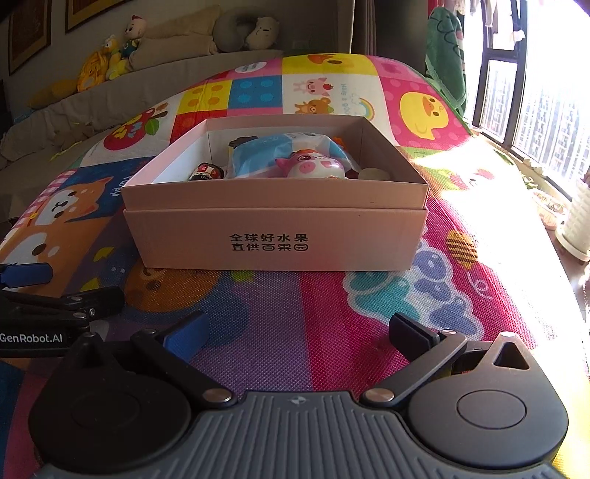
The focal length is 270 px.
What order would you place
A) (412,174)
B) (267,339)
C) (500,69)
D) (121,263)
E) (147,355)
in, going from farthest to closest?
(500,69), (121,263), (412,174), (267,339), (147,355)

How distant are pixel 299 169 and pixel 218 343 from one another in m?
0.13

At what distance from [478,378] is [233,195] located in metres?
0.14

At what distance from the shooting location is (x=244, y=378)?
0.420ft

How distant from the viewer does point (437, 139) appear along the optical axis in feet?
1.50

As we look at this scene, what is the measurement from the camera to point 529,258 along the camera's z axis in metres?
0.20

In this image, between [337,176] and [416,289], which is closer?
[416,289]

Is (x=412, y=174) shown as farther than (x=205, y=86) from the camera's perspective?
No

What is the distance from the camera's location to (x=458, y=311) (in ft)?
0.52

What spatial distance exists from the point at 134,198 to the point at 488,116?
3354 mm

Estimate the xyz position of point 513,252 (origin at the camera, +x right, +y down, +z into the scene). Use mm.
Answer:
(209, 3, 208)

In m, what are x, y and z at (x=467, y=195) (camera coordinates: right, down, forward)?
(0.219, -0.070, 0.304)

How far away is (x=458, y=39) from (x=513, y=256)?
147.9 centimetres

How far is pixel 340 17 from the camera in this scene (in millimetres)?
630

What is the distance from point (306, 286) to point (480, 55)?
349.5 centimetres

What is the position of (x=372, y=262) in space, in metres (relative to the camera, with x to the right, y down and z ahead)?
(0.050, 0.008, 0.183)

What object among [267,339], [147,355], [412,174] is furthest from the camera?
[412,174]

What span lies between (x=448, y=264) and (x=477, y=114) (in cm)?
333.8

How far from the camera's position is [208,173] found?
0.26m

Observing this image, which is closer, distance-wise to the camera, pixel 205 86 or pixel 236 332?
pixel 236 332

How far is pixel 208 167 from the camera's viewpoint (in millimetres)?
262

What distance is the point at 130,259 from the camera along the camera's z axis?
0.651ft

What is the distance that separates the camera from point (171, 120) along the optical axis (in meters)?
0.43
